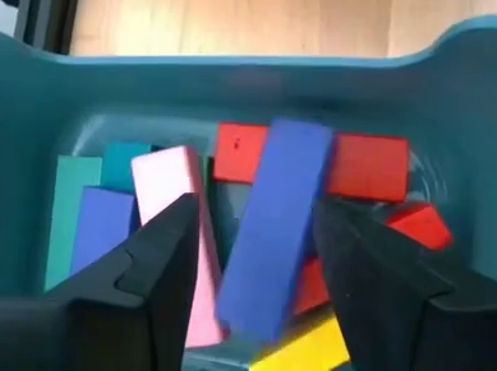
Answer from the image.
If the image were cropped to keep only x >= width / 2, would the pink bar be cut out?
yes
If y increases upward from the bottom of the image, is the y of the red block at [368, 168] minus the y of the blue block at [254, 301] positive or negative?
positive
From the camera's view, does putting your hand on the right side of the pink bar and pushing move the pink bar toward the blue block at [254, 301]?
no
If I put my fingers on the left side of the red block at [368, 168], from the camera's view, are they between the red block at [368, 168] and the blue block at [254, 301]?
yes
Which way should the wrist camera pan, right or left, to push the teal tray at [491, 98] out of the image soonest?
left
